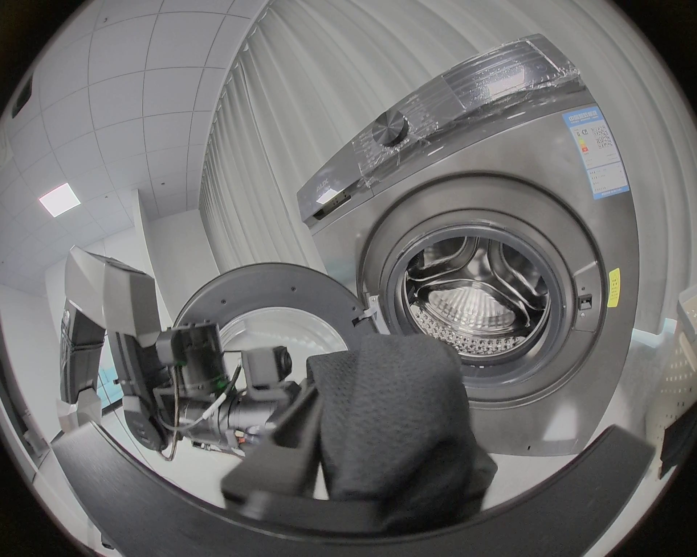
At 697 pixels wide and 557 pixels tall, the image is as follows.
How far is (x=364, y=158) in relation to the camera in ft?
0.976

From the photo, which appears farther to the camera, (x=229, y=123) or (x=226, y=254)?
(x=226, y=254)

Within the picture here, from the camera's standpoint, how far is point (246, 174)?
1.422m

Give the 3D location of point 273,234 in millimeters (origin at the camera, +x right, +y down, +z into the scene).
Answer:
(-603, -352, 1415)

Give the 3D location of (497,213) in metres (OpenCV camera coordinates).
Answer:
(0.206, -0.090, 0.214)

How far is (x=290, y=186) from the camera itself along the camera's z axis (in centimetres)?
108.2

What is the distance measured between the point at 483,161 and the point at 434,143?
0.073 m

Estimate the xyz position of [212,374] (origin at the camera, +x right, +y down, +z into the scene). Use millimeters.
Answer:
(-167, 117, 184)

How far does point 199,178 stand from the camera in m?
2.621

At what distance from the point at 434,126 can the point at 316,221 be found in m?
0.319

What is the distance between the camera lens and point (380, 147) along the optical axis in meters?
0.272

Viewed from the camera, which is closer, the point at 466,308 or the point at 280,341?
the point at 280,341

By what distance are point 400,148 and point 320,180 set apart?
202 millimetres

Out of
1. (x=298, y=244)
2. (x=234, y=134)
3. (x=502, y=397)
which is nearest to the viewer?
(x=502, y=397)

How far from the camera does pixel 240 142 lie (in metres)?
1.325

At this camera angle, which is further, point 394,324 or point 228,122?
point 228,122

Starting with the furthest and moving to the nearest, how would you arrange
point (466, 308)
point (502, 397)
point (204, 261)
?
point (204, 261), point (466, 308), point (502, 397)

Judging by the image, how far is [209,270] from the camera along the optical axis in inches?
134.45

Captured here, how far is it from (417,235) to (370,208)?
0.326 ft

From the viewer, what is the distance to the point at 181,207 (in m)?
3.048

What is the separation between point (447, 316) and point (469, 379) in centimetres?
28.8

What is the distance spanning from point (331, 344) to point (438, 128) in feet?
1.322

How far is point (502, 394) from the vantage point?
277 mm
